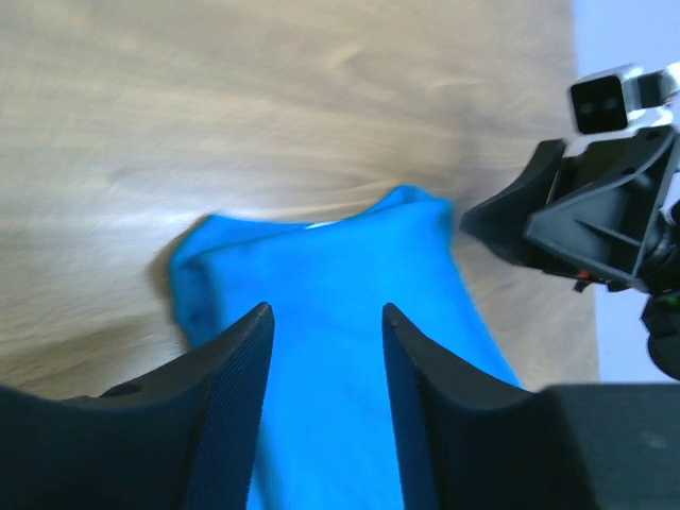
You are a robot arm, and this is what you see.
The point at 239,30 or the point at 158,99, farther from camera?

The point at 239,30.

What distance separates the point at 343,153 from the camera (m)?

0.251 metres.

Which lies at the greater depth: the point at 99,172 or the point at 259,79?

The point at 259,79.

Taking 0.29 metres as the threshold, is the point at 326,284 beyond it from the camera?

No.

What depth would a depth sensor at the camera report for the point at 632,180 (m)?

0.241 metres.

